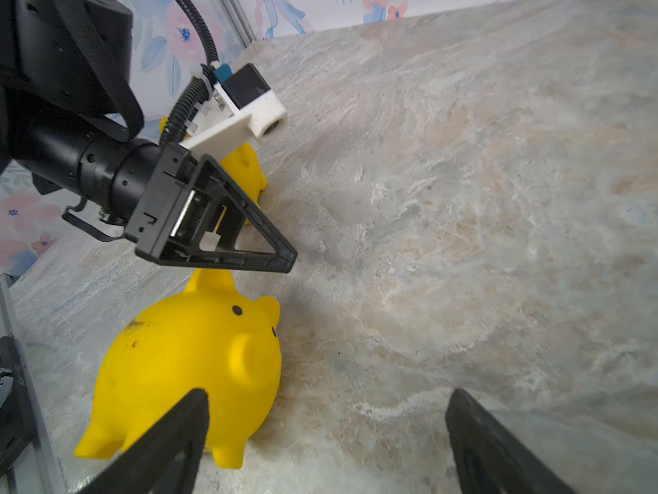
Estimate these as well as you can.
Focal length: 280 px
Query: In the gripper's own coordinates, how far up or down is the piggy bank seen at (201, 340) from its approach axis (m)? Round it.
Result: The gripper should go 0.03 m down.
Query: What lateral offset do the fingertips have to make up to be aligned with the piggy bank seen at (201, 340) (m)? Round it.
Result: That's 0.07 m left.
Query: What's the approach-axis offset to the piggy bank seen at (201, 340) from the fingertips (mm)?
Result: Roughly 55 mm.
